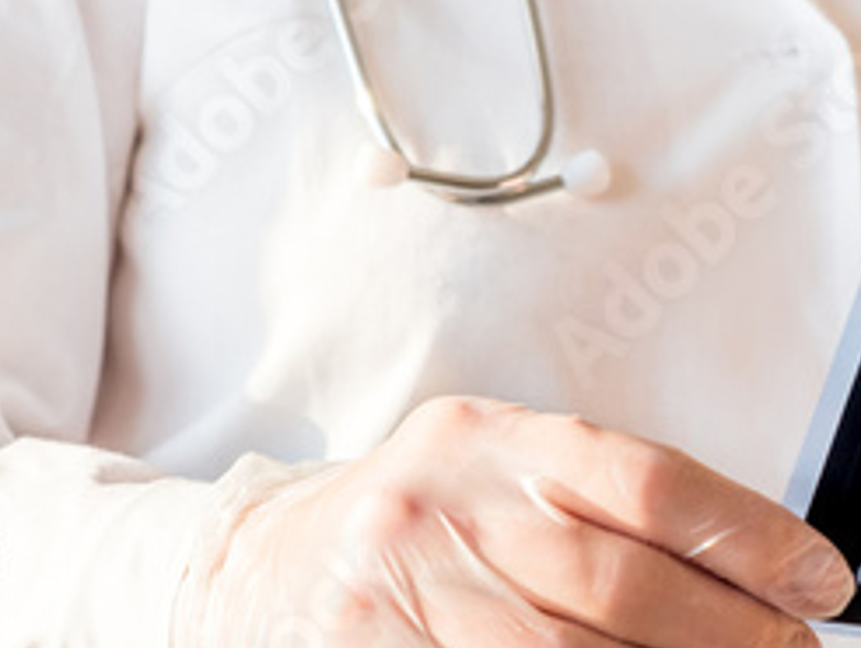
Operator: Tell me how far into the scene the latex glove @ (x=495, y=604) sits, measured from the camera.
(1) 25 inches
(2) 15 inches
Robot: (1) 25 inches
